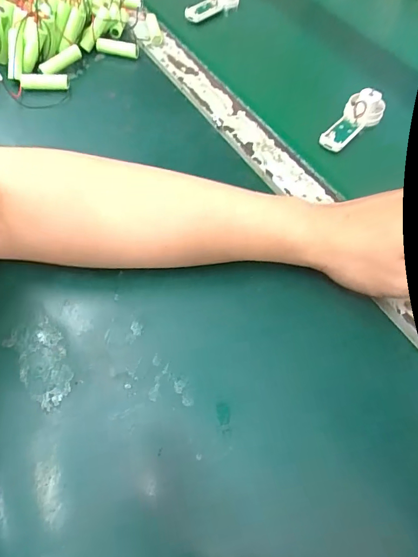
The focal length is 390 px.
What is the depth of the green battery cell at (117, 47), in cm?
46.9
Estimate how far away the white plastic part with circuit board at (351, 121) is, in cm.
41.0
